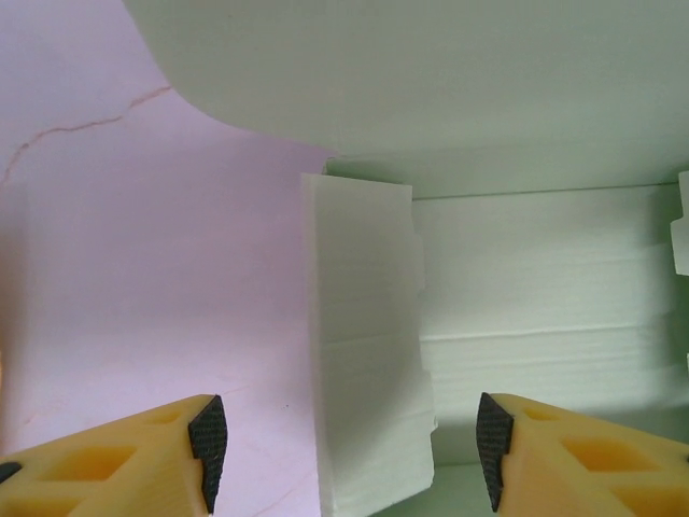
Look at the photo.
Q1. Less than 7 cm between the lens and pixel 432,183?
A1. no

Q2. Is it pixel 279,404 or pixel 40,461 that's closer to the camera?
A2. pixel 40,461

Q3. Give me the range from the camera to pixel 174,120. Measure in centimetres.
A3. approx. 16.5 cm

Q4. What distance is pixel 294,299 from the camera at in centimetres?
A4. approx. 16.0 cm

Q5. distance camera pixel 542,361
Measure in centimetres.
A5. approx. 15.9 cm

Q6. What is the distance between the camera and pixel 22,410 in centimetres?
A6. approx. 15.7 cm

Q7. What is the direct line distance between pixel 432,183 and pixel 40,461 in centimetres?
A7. approx. 12.6 cm

